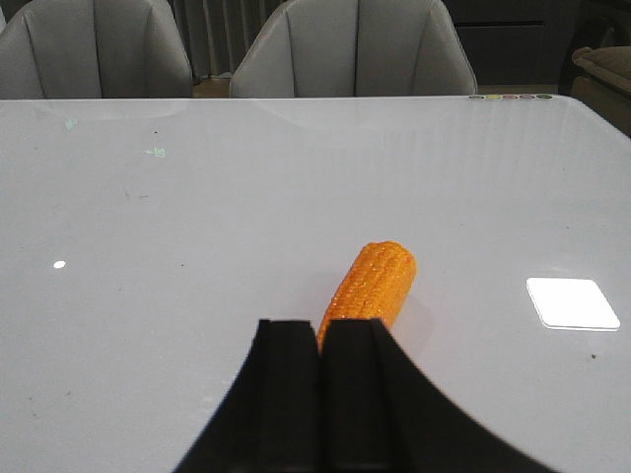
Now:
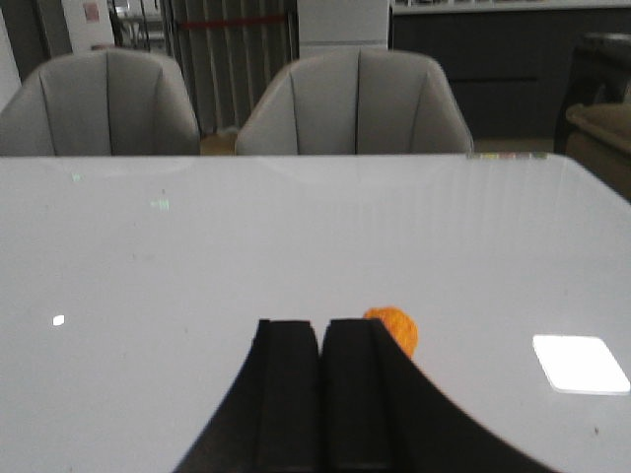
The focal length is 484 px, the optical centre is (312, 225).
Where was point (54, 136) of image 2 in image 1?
[42, 78]
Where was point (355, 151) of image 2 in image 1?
[354, 93]
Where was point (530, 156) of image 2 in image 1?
[534, 97]
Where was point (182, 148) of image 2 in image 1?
[176, 91]
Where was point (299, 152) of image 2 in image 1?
[296, 94]
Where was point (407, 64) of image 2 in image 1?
[409, 0]
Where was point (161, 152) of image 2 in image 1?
[154, 95]
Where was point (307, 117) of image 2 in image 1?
[304, 58]
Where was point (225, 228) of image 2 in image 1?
[221, 171]
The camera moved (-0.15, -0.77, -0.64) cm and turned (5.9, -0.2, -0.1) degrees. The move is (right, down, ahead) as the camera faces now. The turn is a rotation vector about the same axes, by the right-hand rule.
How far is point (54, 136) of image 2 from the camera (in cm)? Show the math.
Same point in image 1: (42, 78)
Lens distortion: small
Without the rotation = (42, 78) rotated by (-5.9, 0.2, 0.1) degrees = (51, 131)
Disparity in y = 131 - 136 = -5 px, too small to triangulate
Depth ≈ 118.2 cm
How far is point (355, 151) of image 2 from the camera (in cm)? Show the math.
Same point in image 1: (354, 93)
Lens distortion: small
Without the rotation = (354, 93) rotated by (-5.9, 0.2, 0.1) degrees = (355, 145)
Disparity in y = 145 - 151 = -6 px, too small to triangulate
Depth ≈ 106.9 cm
